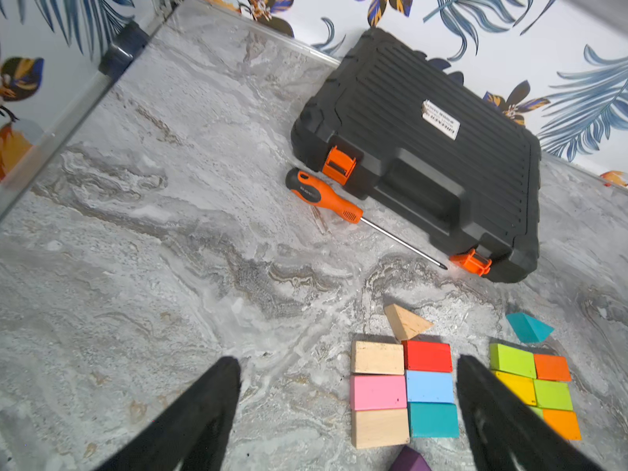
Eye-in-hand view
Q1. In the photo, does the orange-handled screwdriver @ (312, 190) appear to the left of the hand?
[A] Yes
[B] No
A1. [A]

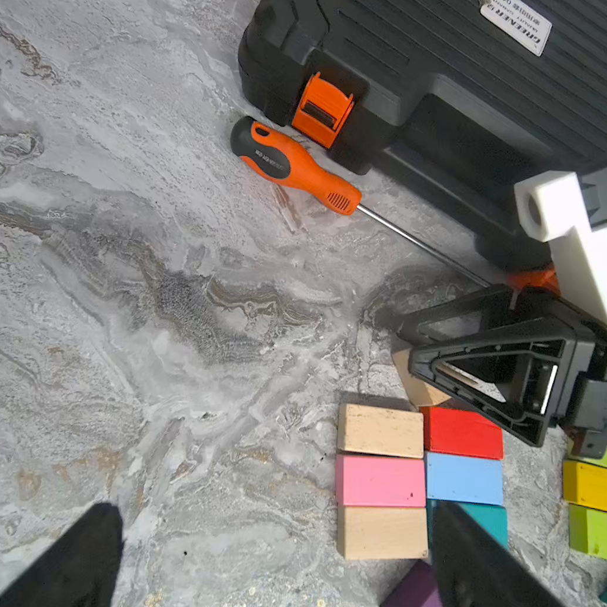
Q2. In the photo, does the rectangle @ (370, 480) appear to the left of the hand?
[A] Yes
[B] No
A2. [B]

